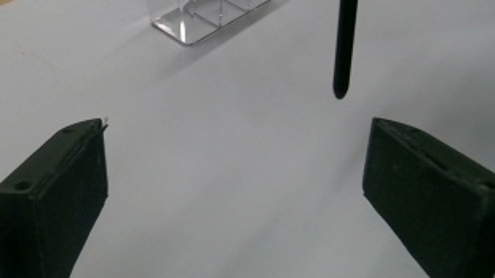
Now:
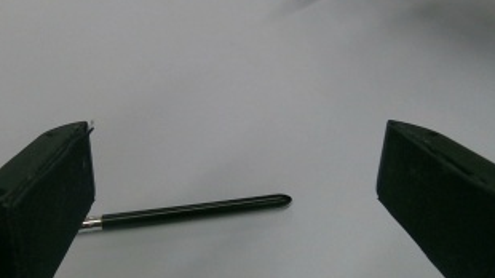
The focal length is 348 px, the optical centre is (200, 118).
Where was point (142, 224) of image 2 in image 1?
out of view
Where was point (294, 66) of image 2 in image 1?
[178, 129]
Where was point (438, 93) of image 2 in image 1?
[325, 143]
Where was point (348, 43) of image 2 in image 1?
[238, 97]
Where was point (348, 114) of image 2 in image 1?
[230, 179]
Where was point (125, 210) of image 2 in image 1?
out of view
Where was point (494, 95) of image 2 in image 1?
hidden
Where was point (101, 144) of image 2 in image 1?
out of view
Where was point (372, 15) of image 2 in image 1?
[266, 61]
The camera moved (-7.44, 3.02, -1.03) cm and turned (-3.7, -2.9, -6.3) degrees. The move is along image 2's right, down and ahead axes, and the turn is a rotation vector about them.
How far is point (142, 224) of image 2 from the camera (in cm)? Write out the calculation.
Same point in image 1: out of view, so can't triangulate
Depth by eye ≈ 18.6 cm
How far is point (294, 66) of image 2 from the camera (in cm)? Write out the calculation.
Same point in image 1: (178, 129)
Lens distortion: small
Without the rotation = (178, 129) rotated by (3.7, 2.9, 6.3) degrees = (196, 105)
Parallax in x = 196 − 294 = -98 px
Pixels from centre = 196 − 200 = -4 px
Depth = (focal length × move right − pixels from centre × move ahead) / parallax = (348 × (-7.44) − (-4) × (-1.03)) / (-98) = (-2589.12 − 4.12) / (-98) = -2593.24 / (-98) = 26.5 cm
